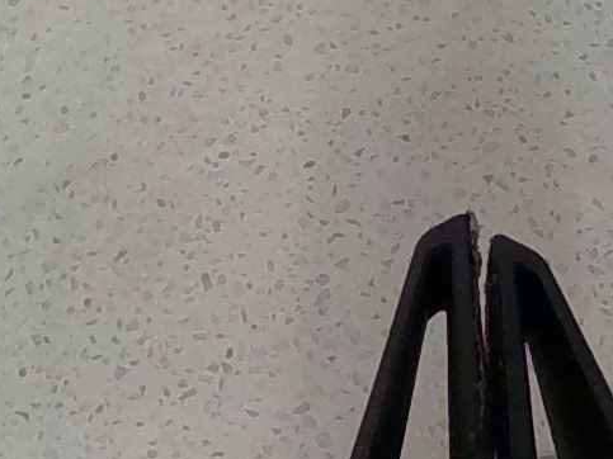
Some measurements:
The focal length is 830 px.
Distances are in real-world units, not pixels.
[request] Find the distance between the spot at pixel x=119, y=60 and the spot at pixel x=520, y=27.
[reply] That's roughly 154 mm.
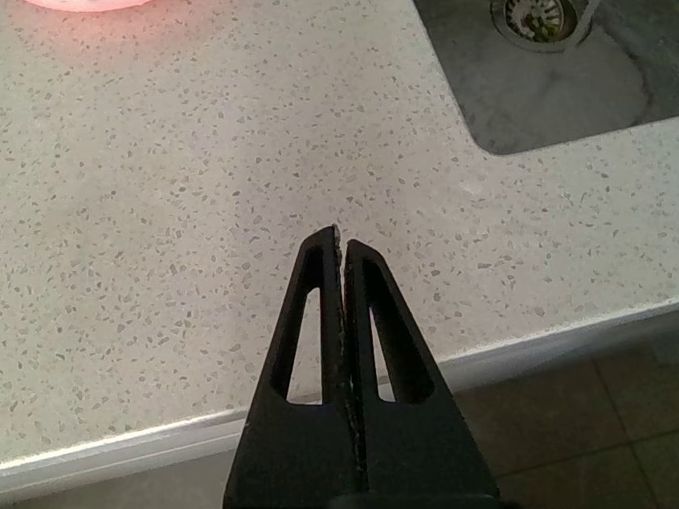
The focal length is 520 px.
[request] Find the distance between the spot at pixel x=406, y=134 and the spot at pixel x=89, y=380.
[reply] That's roughly 221 mm.
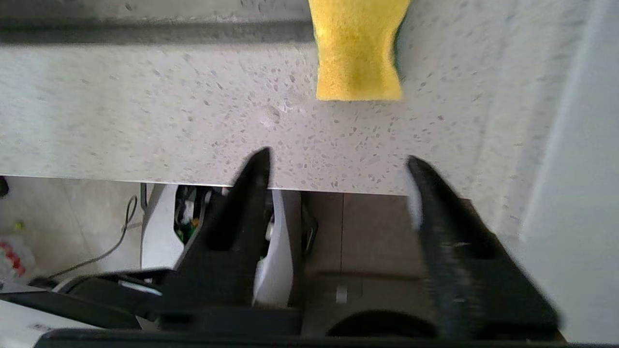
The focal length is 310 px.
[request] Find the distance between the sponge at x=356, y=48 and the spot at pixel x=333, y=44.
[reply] That's roughly 12 mm.
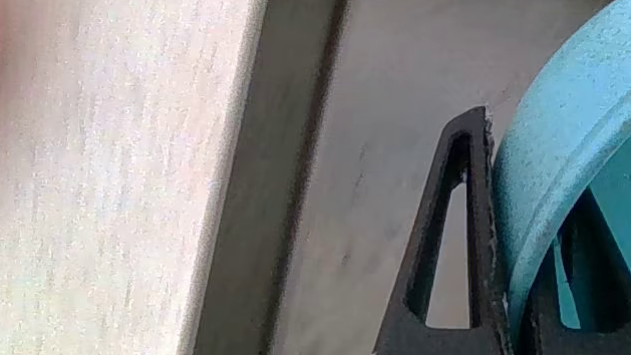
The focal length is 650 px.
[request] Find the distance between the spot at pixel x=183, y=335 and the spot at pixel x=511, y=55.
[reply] That's roughly 300 mm.
